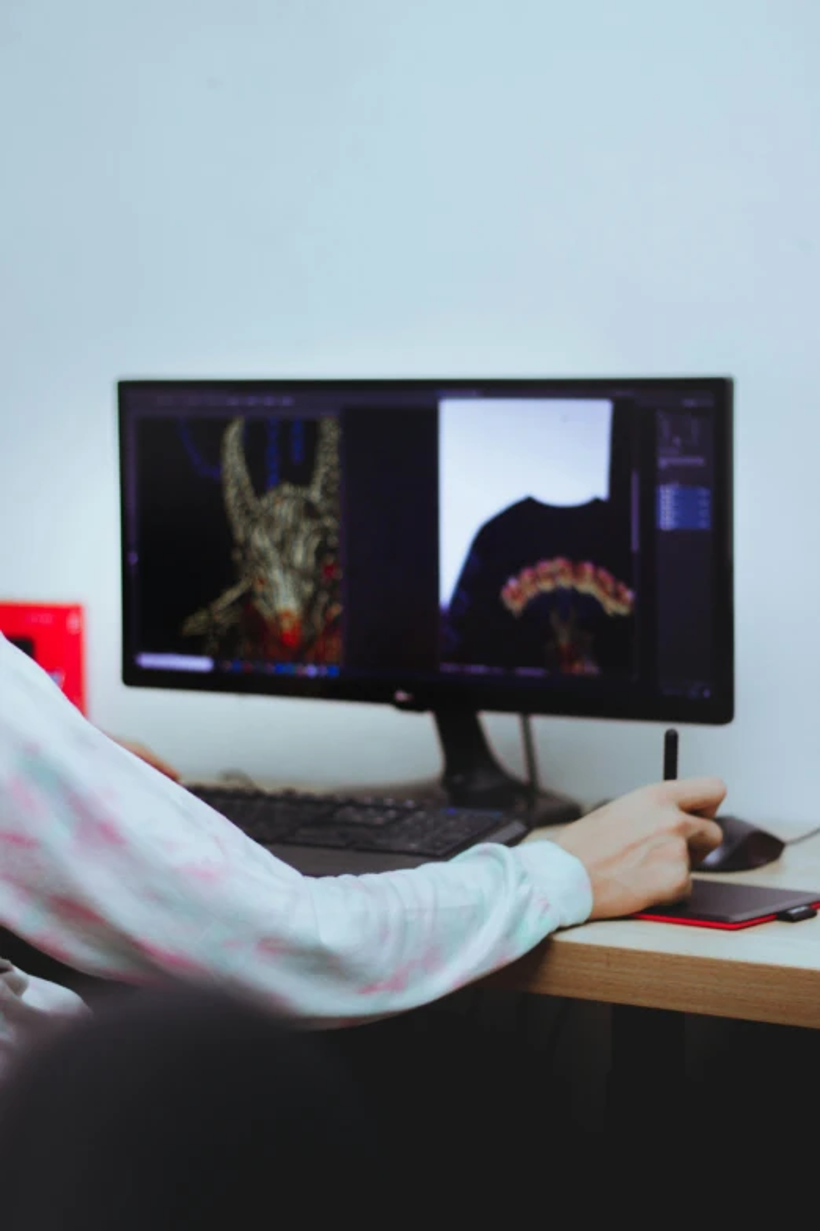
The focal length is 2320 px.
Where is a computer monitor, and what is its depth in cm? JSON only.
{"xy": [434, 543], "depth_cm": 217.6}
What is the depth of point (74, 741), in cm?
157.5
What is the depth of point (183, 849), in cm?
158.6
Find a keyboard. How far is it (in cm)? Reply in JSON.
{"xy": [358, 823], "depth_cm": 203.7}
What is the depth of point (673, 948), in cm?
175.8
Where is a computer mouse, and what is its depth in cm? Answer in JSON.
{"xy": [742, 848], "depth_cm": 198.7}
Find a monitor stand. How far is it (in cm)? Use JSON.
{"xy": [490, 777], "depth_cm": 222.7}
